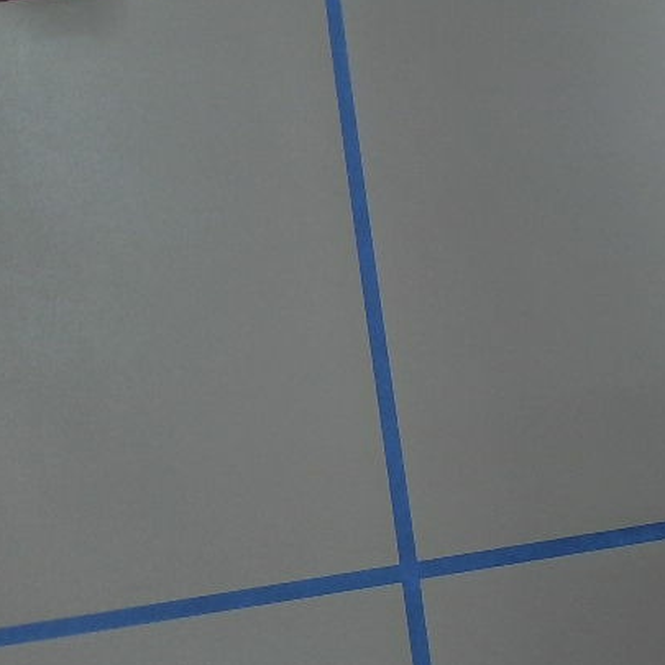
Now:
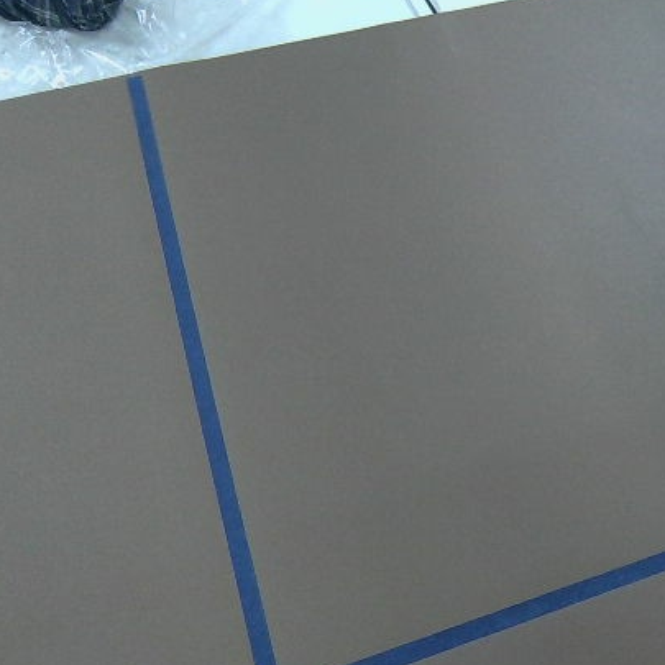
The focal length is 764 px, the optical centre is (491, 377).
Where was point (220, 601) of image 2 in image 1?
[371, 479]
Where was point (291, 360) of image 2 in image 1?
[453, 268]
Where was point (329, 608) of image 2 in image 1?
[464, 501]
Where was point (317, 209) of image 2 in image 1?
[493, 118]
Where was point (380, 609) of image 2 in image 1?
[509, 510]
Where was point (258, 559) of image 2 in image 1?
[407, 447]
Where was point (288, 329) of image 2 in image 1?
[453, 237]
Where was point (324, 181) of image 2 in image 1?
[503, 89]
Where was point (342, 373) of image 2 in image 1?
[499, 287]
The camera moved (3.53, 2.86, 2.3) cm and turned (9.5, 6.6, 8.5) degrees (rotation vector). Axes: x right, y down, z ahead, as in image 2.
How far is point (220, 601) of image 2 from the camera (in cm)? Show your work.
Match in image 1: (371, 479)
Lens distortion: small
Without the rotation = (371, 479) rotated by (-9.5, -6.6, -8.5) degrees = (300, 641)
Disparity in x = 300 − 220 = 80 px
Pixels from centre = 300 − 491 = -191 px
Depth = (focal length × move right − pixels from centre × move ahead) / disparity = (764 × 3.53 − (-191) × 2.3) / 80 = (2696.92 − (-439.3)) / 80 = 3136.22 / 80 = 39.2 cm
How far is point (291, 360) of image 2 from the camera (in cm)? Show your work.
Match in image 1: (453, 268)
Lens distortion: small
Without the rotation = (453, 268) rotated by (-9.5, -6.6, -8.5) degrees = (358, 408)
Disparity in x = 358 − 291 = 67 px
Pixels from centre = 358 − 491 = -133 px
Depth = (focal length × move right − pixels from centre × move ahead) / disparity = (764 × 3.53 − (-133) × 2.3) / 67 = (2696.92 − (-305.9)) / 67 = 3002.82 / 67 = 44.8 cm
